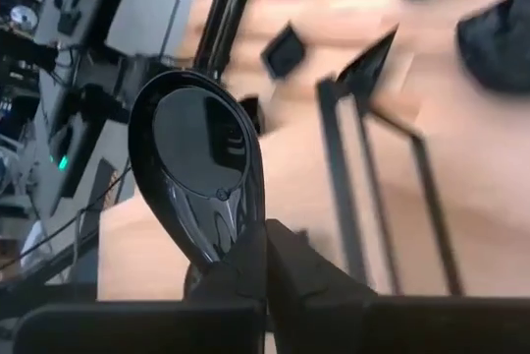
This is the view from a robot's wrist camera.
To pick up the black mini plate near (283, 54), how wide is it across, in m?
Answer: ~0.060 m
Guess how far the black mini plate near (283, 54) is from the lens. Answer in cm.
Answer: ~44.3 cm
